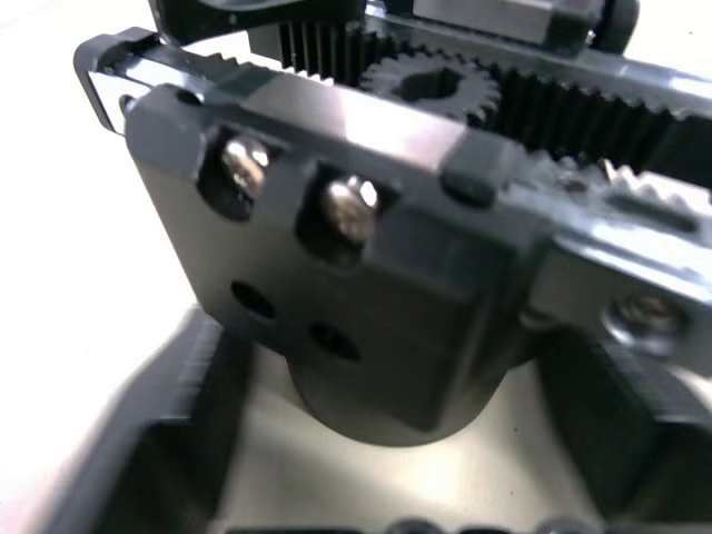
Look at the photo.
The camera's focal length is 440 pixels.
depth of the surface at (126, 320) 0.097m
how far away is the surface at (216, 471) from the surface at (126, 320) 0.049m
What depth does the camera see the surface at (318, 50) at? 0.062m
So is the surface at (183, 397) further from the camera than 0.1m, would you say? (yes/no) No
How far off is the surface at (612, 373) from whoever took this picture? 0.061m
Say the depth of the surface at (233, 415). 0.068m
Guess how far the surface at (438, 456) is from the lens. 0.080m
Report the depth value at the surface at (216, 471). 0.064m
